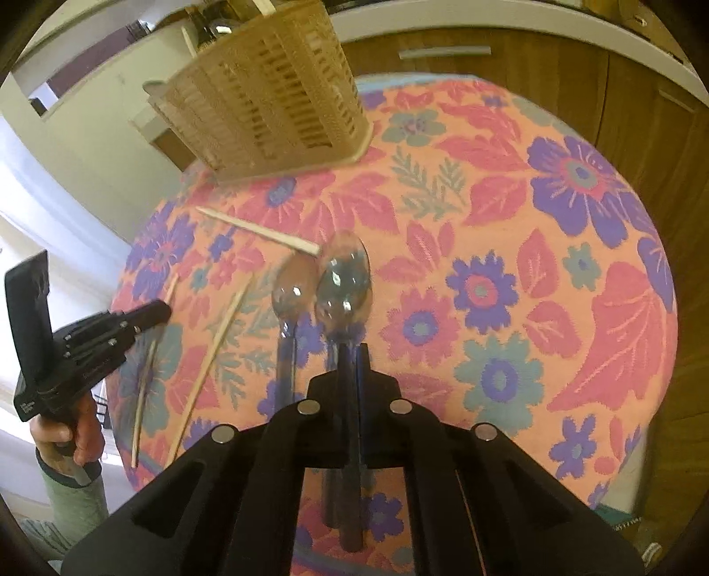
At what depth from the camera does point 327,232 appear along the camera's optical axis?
7.42 inches

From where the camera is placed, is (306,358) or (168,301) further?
(168,301)

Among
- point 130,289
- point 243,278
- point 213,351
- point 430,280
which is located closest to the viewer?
point 430,280

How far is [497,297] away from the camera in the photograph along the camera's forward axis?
0.431 ft

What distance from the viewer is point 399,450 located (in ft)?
0.218

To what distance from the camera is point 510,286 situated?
131 millimetres

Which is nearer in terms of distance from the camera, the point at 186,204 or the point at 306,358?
the point at 306,358

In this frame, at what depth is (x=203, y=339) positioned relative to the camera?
186 mm

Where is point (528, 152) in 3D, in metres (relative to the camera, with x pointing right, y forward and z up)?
(0.139, 0.164, 0.108)

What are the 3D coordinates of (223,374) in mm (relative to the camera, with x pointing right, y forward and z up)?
(-90, 166, -59)

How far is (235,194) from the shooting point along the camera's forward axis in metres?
0.257

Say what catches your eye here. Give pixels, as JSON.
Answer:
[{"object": "clear spoon", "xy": [344, 275]}]

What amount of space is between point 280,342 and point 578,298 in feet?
0.583

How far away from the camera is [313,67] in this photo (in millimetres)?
138

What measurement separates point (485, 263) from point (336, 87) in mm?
163

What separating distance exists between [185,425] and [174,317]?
99 millimetres

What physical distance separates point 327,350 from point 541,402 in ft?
0.390

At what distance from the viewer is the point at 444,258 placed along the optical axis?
152 millimetres
